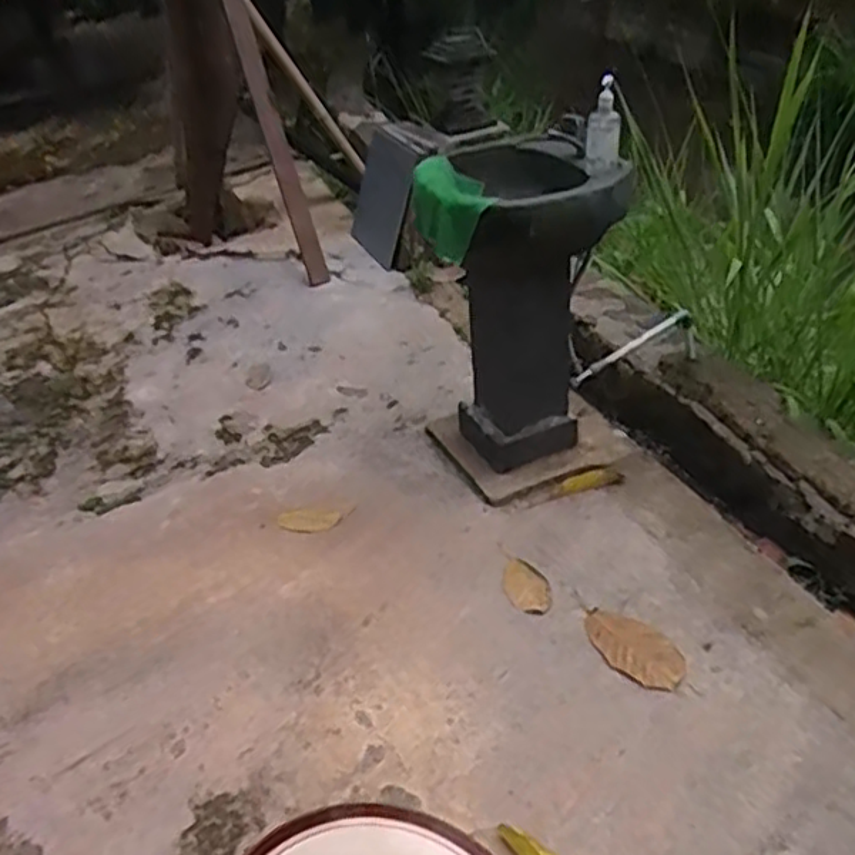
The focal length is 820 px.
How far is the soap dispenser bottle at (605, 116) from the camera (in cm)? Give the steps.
Edges: (606, 73), (600, 170)
True size ≈ 20.8 cm
Size in the image = √((606 - 600)² + (170 - 73)²) = 97 px
Depth = focal length × true size / size in the image = 820 × 20.8 / 97 = 175.8 cm
